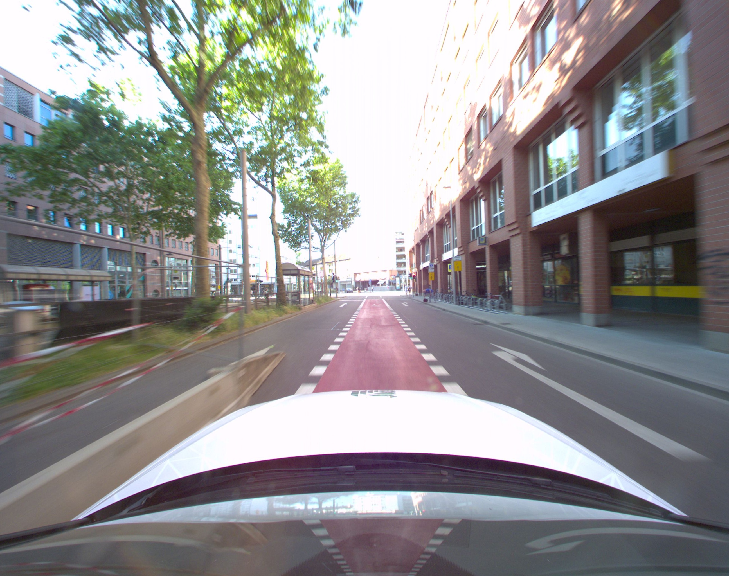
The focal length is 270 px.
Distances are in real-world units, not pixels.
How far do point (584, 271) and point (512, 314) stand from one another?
165 inches

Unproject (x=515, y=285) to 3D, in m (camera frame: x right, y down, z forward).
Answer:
(6.82, -0.03, 12.77)

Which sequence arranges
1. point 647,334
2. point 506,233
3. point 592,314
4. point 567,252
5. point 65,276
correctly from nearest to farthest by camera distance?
1. point 647,334
2. point 592,314
3. point 567,252
4. point 506,233
5. point 65,276

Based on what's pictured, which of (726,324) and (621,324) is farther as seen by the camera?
(621,324)

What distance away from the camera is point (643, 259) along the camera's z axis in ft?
40.7

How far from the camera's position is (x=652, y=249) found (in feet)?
40.7

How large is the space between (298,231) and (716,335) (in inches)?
1511

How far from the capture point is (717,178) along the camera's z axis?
5.21 metres

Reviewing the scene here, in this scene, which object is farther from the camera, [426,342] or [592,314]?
[592,314]

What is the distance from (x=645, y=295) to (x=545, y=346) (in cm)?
801

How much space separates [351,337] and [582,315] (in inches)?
298

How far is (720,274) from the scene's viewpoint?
5230mm

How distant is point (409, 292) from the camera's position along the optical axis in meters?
43.3

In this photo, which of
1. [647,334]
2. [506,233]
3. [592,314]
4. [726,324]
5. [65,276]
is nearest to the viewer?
[726,324]

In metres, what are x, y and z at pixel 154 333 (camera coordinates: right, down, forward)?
(-5.03, 1.08, 6.39)

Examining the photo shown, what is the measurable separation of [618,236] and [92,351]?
18091 millimetres

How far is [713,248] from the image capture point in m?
5.33

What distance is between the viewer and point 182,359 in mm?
5870

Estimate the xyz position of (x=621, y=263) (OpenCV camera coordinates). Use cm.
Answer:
(1145, -105, 1240)

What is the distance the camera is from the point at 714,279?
531cm

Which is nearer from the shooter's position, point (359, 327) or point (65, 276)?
point (359, 327)

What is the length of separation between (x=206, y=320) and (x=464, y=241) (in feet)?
54.9

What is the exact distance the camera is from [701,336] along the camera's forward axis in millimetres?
5535
